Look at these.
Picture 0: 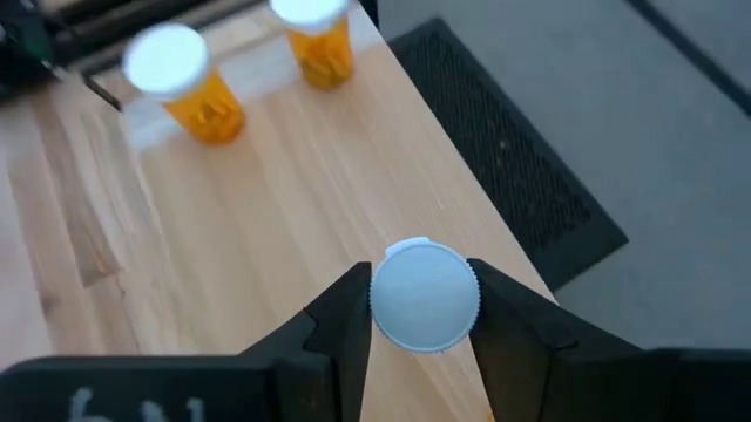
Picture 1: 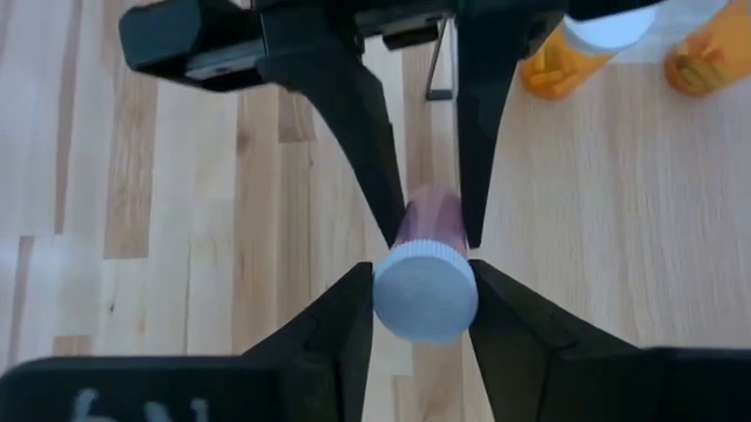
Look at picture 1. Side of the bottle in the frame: right.
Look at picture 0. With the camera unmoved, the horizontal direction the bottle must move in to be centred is right.
